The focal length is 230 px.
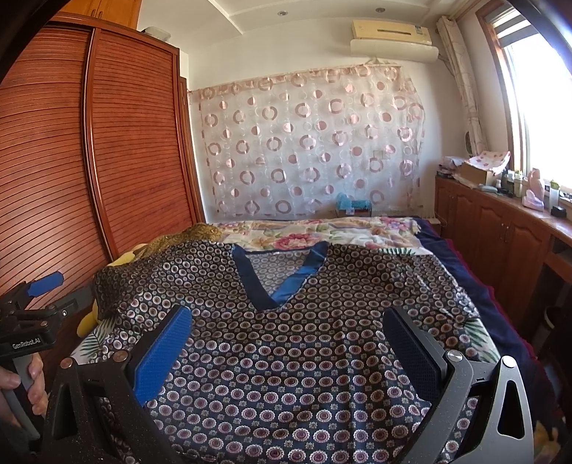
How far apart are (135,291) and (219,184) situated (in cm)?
204.5

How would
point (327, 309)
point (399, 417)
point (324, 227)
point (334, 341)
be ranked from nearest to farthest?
1. point (399, 417)
2. point (334, 341)
3. point (327, 309)
4. point (324, 227)

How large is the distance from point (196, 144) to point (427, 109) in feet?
7.561

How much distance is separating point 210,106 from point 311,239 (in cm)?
175.2

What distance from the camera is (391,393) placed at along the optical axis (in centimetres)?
17.7

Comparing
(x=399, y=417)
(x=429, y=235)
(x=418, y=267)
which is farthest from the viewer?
(x=429, y=235)

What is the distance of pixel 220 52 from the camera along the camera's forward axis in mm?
1761

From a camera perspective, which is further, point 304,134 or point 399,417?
point 304,134

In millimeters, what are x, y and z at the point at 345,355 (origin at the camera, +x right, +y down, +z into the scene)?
(73, 151, 244)

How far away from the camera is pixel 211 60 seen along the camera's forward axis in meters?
1.808

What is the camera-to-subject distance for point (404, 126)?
1.698m

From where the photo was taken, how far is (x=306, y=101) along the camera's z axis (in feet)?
5.963

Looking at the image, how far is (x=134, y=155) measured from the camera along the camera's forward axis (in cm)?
89.1

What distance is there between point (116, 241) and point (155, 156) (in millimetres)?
511

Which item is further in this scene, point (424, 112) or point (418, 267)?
point (424, 112)

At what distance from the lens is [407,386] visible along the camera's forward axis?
0.179m

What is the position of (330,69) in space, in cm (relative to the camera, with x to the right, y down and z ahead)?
(39.1, -148.3, 166.0)

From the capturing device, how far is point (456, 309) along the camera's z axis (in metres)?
0.263

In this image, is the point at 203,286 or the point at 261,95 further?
the point at 261,95

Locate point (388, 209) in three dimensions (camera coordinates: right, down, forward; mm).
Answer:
(949, -217, 1984)

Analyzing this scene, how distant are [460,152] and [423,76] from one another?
817 mm

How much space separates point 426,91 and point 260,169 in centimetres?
180.6

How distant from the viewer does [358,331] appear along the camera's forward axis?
279 mm
